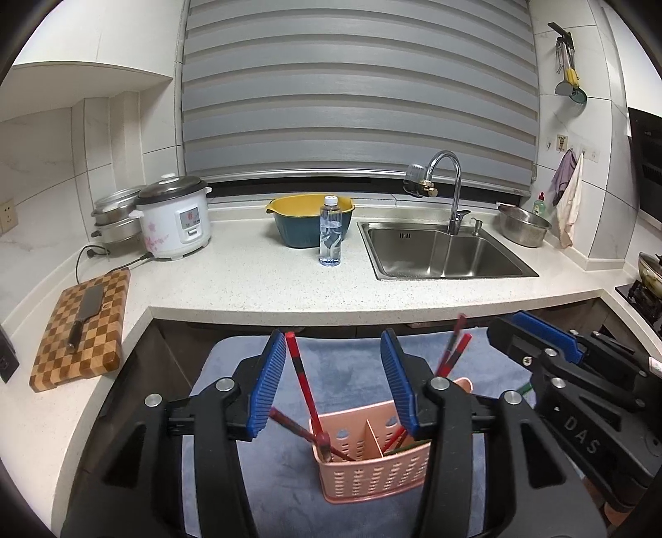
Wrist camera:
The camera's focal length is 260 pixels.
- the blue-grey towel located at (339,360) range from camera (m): 0.466
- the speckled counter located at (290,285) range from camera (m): 0.595
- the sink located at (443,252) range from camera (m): 0.990
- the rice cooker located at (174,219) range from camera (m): 0.628
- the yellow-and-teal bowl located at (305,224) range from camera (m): 0.707
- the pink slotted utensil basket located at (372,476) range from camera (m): 0.191
